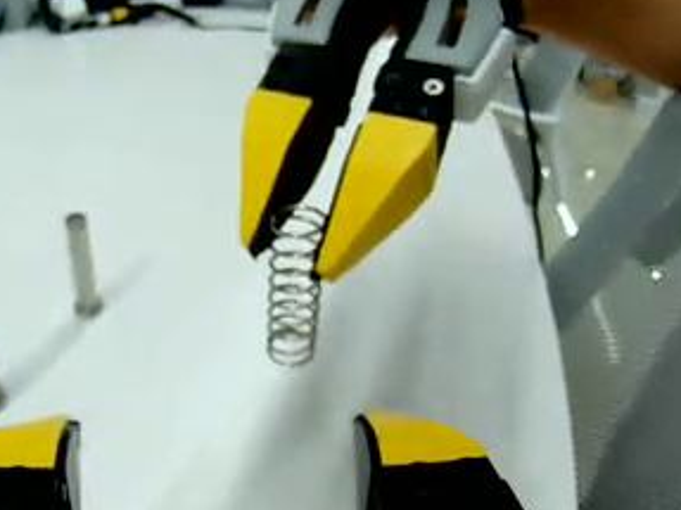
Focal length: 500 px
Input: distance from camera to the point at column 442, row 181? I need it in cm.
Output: 45.8 cm
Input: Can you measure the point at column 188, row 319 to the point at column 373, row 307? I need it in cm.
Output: 10.4 cm
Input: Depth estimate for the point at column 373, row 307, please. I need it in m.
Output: 0.289 m
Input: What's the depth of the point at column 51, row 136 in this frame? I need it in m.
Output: 0.439 m
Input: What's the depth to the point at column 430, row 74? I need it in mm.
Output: 138 mm
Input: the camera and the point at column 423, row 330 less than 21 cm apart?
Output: no
